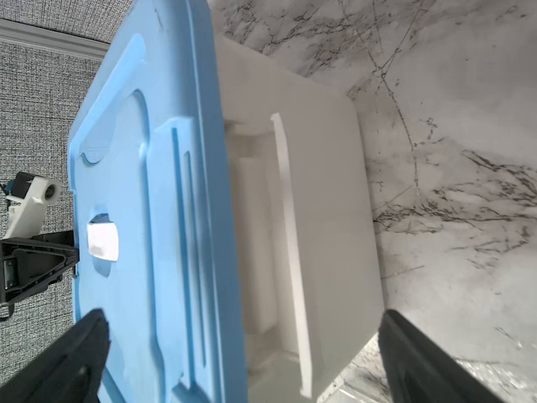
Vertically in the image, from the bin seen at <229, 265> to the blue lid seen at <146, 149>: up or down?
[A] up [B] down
A
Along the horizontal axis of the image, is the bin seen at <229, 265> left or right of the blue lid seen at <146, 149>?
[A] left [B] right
B
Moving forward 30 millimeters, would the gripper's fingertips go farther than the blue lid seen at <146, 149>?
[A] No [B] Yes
A
